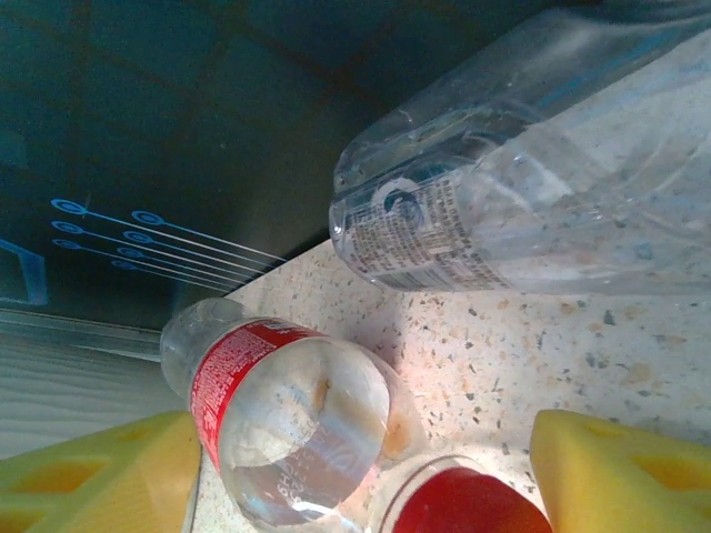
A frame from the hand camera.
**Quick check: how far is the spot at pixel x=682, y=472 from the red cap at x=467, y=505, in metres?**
Close to 0.035 m.

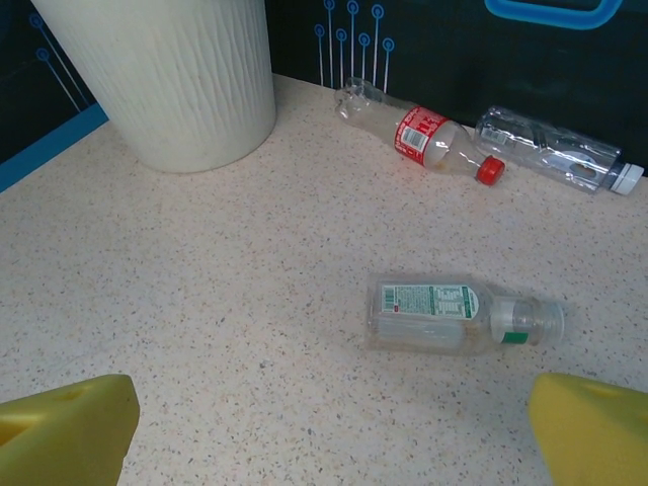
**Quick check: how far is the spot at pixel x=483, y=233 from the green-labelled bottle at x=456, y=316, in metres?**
Close to 0.157 m.

